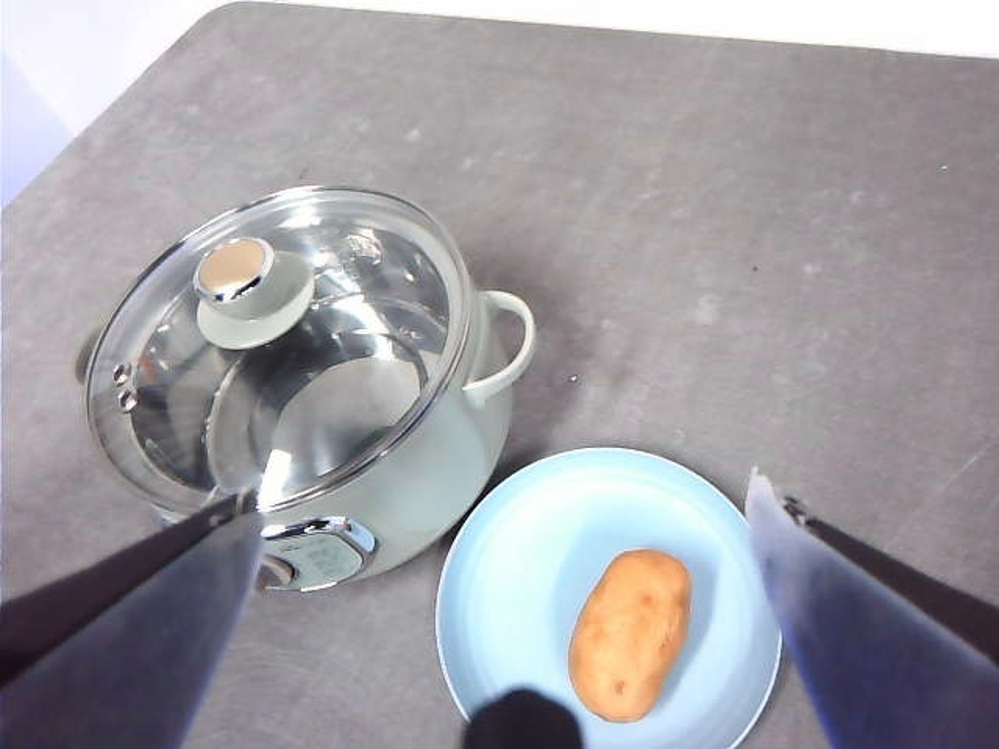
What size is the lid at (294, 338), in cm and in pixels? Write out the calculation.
Actual size ≈ 23.5 cm
Opposite edges: (116, 464), (445, 233)
Size in the image = √((445 − 116)² + (464 − 233)²) = 402 px
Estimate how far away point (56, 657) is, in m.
0.063
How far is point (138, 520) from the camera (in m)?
0.534
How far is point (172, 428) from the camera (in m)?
0.456
